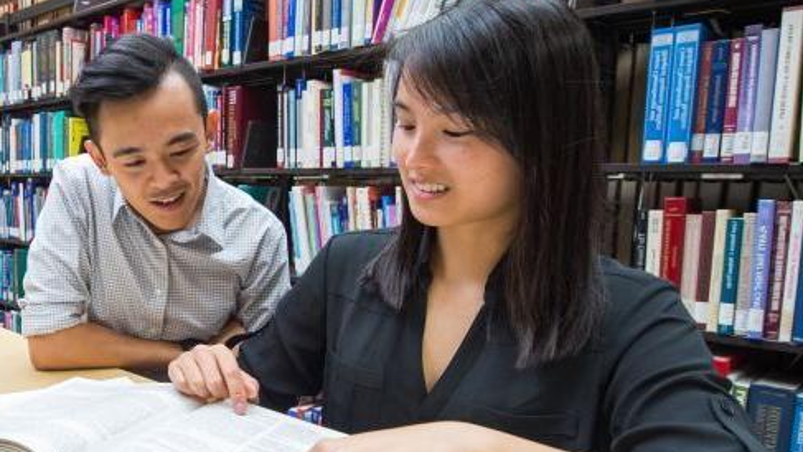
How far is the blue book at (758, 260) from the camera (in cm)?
140.5
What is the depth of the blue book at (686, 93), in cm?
146.4
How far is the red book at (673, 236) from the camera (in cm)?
151.9
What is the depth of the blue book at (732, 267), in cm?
145.0
